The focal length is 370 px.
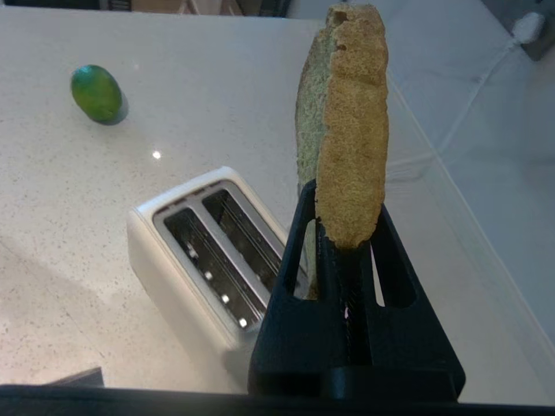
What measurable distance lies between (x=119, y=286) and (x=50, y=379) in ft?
0.382

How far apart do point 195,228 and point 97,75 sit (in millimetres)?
320

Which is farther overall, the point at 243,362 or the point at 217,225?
the point at 217,225

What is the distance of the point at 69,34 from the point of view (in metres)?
0.640

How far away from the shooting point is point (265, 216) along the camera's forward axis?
385 millimetres

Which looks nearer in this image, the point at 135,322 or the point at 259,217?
the point at 259,217

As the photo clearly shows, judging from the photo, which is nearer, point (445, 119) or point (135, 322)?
point (135, 322)

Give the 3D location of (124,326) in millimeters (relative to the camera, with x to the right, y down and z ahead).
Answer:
(-182, 142, 453)

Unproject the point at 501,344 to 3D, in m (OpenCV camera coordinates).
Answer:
(0.372, 0.227, 0.583)

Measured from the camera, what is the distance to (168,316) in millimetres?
408

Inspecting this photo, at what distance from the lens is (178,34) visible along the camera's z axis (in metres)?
0.714

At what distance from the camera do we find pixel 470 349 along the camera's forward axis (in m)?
0.563

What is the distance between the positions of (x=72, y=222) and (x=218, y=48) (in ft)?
1.407

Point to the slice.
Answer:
[350,133]

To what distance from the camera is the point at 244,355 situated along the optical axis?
31.8 cm

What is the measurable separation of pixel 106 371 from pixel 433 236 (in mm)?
548

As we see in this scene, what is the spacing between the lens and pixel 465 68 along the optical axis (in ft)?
1.982

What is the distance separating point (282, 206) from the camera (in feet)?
1.946
